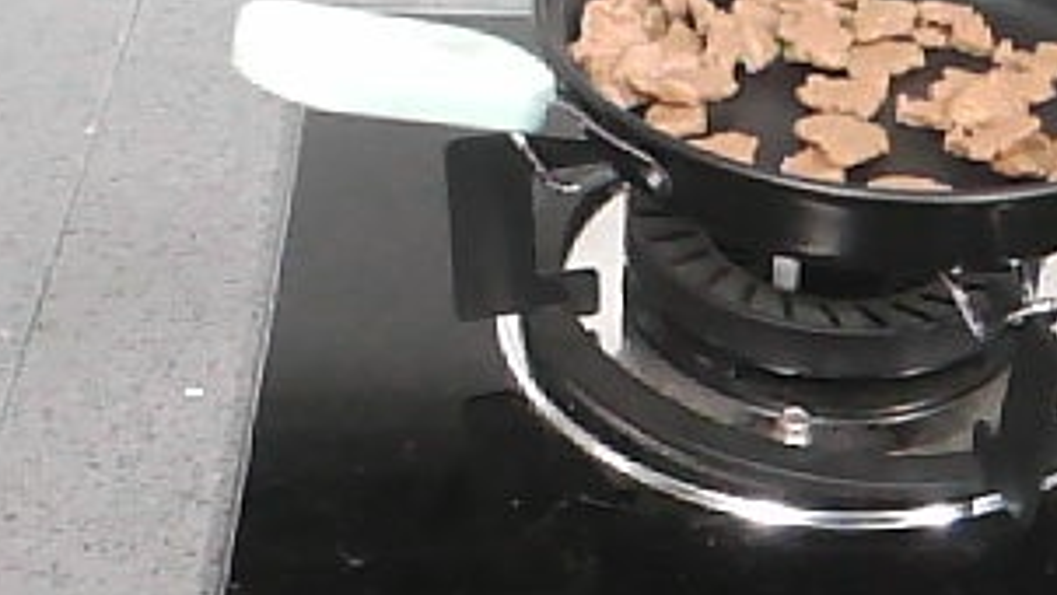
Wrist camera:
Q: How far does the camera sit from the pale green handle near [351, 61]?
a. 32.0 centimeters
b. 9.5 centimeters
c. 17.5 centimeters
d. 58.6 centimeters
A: a
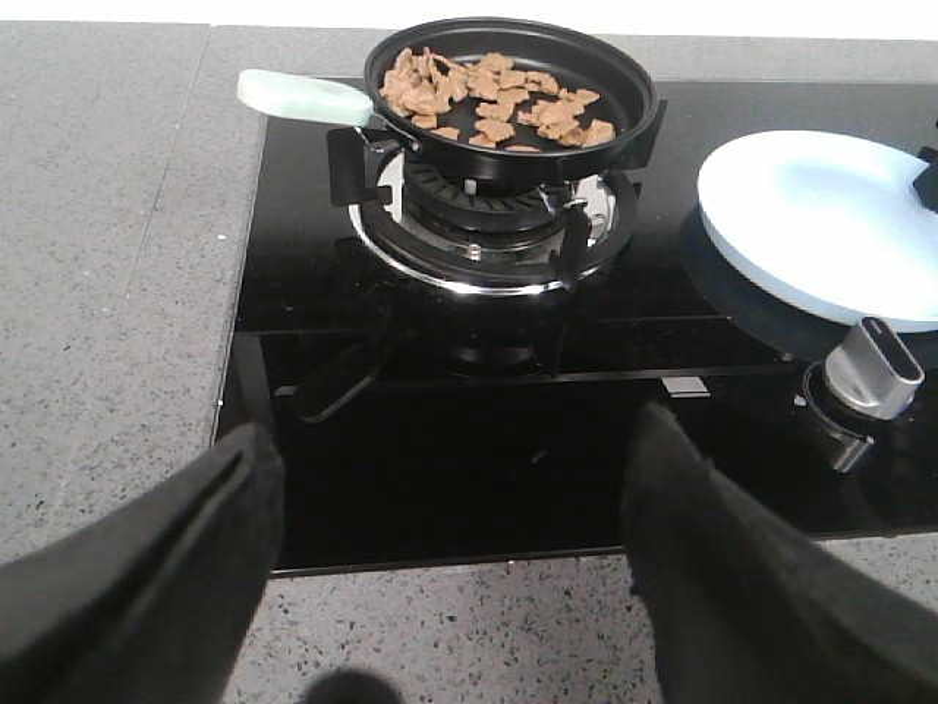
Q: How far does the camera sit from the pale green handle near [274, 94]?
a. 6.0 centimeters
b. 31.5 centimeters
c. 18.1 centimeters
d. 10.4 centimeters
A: b
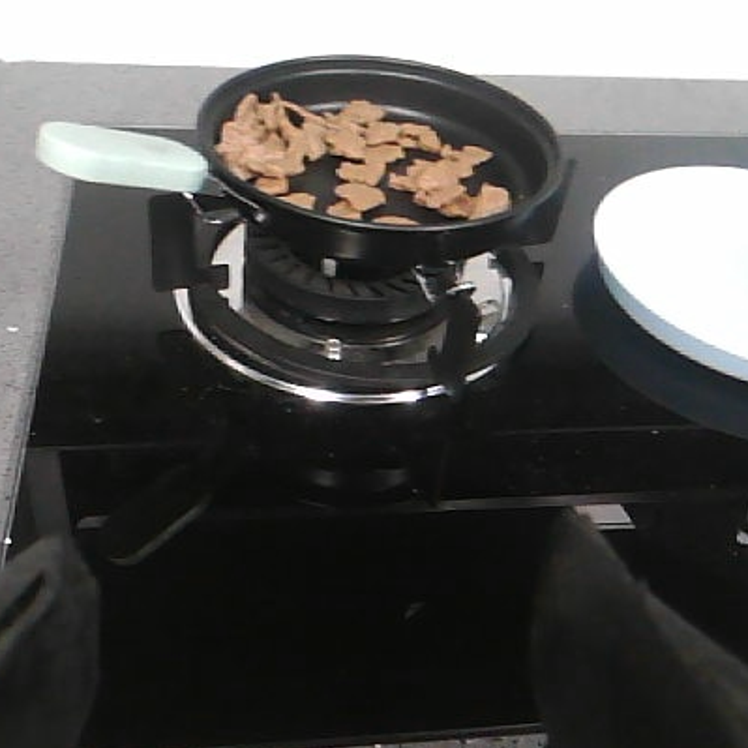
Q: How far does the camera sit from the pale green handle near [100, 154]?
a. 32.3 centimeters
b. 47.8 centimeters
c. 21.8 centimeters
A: a
